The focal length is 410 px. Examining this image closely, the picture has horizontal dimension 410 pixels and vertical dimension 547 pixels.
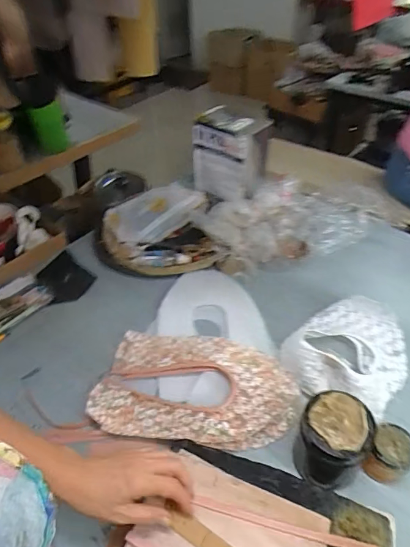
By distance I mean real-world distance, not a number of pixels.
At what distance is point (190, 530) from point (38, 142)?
3.888 feet

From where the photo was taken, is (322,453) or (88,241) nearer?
(322,453)

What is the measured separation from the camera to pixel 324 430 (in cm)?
51.2

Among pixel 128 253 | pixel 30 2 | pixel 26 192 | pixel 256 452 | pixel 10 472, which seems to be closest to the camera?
pixel 10 472

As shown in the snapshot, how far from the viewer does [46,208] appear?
1360mm

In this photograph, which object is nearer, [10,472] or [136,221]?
[10,472]

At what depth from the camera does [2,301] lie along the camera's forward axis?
82.2 centimetres

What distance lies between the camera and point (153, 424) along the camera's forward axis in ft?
2.042

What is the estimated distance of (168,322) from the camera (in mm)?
790

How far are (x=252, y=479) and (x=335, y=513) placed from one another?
0.106 meters

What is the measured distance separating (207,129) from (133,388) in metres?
0.600

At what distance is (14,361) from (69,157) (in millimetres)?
816

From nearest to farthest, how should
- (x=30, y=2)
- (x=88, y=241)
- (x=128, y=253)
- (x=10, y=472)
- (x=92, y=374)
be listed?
(x=10, y=472) → (x=30, y=2) → (x=92, y=374) → (x=128, y=253) → (x=88, y=241)

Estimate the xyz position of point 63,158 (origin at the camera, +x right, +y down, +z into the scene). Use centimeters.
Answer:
(-46.2, -37.8, 134.2)

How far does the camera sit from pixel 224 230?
859mm

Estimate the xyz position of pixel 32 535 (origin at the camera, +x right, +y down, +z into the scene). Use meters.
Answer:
(-0.127, 0.192, 0.300)

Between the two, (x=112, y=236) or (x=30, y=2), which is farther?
(x=112, y=236)

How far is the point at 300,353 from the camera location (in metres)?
0.631

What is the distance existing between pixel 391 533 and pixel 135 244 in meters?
0.690

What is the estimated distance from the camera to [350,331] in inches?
28.45

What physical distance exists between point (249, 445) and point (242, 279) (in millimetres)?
344

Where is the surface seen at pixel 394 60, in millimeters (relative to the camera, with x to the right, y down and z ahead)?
(772, -870, 1669)

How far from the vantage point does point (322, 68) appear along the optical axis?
194.6 centimetres
